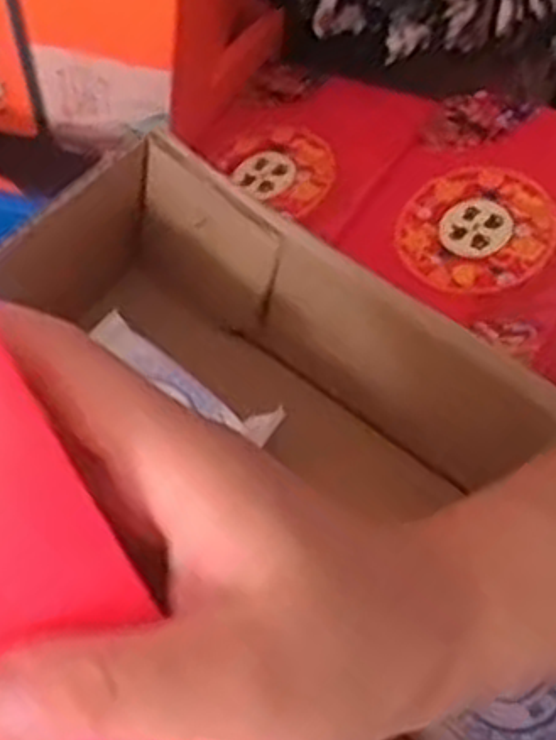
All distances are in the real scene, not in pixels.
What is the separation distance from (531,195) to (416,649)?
1.420 feet

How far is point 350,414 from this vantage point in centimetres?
52.4

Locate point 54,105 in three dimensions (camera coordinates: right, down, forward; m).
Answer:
(-0.126, -0.149, 0.638)

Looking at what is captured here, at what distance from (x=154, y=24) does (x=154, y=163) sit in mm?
135

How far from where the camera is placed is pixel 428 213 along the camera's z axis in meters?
0.661

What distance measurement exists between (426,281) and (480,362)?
202 millimetres

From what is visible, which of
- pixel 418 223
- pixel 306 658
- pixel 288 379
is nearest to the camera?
pixel 306 658

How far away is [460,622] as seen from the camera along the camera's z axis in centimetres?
26.8

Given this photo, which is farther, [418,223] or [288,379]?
[418,223]

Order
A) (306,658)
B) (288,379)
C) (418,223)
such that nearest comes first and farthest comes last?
(306,658) → (288,379) → (418,223)

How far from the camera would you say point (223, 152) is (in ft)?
2.360

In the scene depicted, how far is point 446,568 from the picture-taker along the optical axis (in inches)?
10.92

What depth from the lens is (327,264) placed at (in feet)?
1.508

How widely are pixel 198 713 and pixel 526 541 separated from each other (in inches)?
3.61

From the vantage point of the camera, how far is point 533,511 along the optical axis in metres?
0.291

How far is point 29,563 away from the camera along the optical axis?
9.51 inches

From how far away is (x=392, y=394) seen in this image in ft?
1.595

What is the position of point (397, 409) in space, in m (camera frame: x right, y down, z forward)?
(0.049, 0.016, 0.492)

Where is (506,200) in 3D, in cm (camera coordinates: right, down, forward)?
(12.7, -9.5, 65.0)

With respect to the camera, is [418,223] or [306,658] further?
[418,223]

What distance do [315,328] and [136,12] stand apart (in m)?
0.205

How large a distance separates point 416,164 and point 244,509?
0.470 metres
